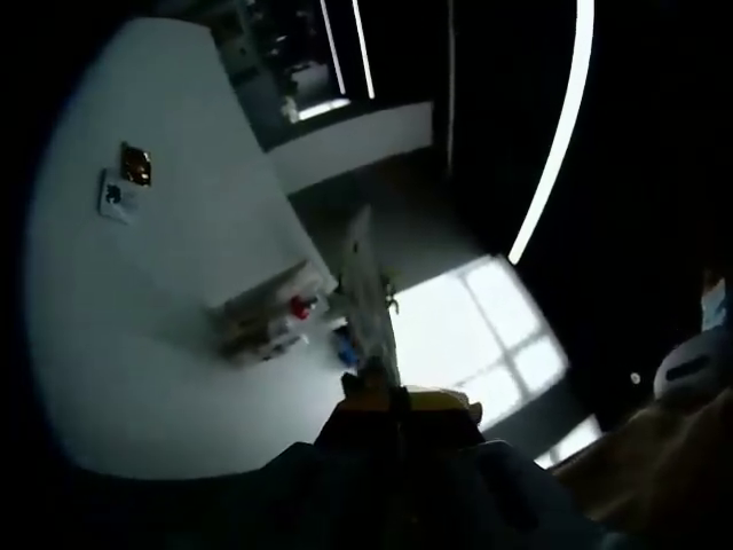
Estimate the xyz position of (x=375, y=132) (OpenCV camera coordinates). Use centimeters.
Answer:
(-18.1, -178.8, 250.5)

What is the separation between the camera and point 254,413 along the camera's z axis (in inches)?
11.08

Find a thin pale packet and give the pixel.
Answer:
(369, 297)

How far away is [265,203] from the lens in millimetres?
744

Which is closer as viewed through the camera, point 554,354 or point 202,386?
point 202,386

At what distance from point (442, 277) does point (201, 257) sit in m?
2.61

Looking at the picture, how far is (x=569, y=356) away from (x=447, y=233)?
212.8 centimetres

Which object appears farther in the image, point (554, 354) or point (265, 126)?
point (554, 354)

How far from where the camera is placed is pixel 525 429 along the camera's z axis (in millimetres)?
1796

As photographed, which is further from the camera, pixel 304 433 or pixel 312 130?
pixel 312 130

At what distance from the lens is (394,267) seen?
283.8cm

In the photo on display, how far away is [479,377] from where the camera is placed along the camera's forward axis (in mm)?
2152

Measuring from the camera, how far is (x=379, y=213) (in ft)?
10.34

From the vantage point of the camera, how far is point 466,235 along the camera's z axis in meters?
2.94

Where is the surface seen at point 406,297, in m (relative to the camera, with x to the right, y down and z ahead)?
(0.175, 0.166, 2.693)

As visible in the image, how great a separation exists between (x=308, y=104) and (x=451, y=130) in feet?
11.93

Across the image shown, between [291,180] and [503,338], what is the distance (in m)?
3.05

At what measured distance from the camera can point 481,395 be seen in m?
2.06
